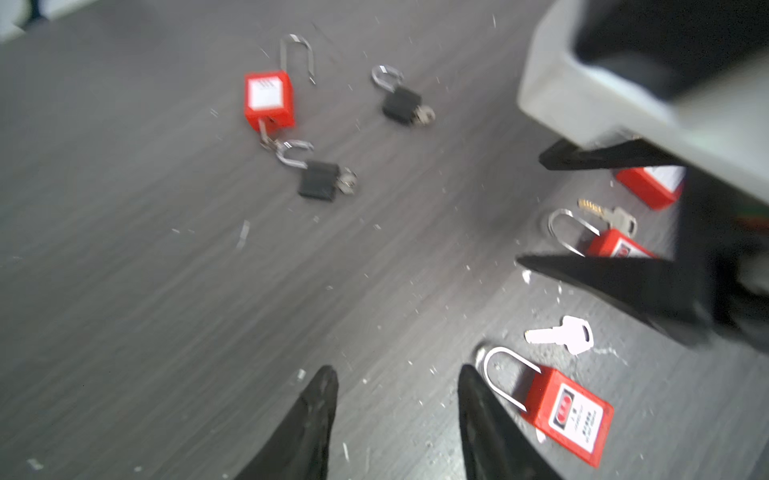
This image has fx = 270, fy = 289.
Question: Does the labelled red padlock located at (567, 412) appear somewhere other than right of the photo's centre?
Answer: no

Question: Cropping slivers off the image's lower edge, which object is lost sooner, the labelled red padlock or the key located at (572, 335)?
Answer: the labelled red padlock

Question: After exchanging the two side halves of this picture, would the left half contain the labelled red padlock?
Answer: yes

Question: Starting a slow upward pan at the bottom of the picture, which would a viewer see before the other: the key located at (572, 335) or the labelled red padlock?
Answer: the labelled red padlock

